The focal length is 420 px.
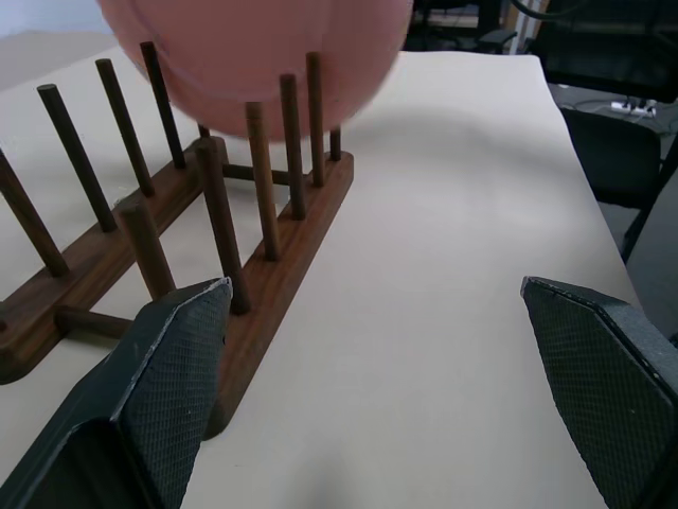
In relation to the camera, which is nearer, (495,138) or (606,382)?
(606,382)

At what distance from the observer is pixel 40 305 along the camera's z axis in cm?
18.5

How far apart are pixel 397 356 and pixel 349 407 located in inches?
1.31

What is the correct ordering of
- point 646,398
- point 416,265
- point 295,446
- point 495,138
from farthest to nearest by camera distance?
point 495,138
point 416,265
point 295,446
point 646,398

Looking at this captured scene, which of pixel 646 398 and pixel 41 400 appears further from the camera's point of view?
pixel 41 400

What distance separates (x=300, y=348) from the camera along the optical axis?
18.9cm

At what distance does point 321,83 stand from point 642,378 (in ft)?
0.68

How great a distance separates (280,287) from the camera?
19.5cm

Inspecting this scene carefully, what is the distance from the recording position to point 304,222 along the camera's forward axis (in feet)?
0.76

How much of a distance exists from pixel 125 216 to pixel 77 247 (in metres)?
0.14

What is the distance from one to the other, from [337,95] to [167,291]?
157mm

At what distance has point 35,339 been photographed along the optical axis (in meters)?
0.18

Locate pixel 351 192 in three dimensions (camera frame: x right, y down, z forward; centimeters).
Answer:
(0.9, -4.5, 29.3)

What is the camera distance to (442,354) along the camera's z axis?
18.6 cm

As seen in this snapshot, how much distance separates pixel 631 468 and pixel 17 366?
0.21 m

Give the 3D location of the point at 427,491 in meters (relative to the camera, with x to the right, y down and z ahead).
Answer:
(0.030, 0.080, 0.141)

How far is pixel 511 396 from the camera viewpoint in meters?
0.17

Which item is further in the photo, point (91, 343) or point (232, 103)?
point (232, 103)

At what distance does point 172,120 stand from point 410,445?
23.3 cm

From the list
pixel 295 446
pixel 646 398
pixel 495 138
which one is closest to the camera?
pixel 646 398

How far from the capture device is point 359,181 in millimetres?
304

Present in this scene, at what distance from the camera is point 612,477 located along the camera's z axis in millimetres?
70

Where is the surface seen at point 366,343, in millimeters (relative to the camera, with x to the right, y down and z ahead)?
(13, 40, 191)
